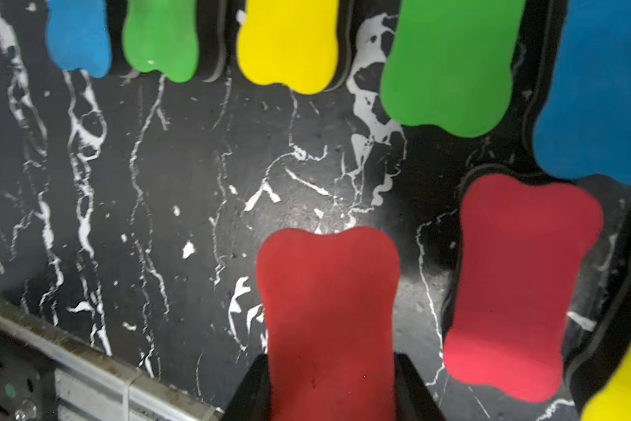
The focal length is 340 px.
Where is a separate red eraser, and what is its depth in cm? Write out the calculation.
Pixel: (326, 280)
Endpoints: (268, 353), (393, 352)
Apparent size = √((393 − 268)² + (353 − 352)²) = 125 px
Real size ≈ 2.9 cm
Distance from the camera = focal length × real size ÷ apparent size = 340 × 2.9 ÷ 125 = 7.9 cm
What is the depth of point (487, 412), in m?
0.143
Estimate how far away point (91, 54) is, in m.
0.151
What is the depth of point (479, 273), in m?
0.114
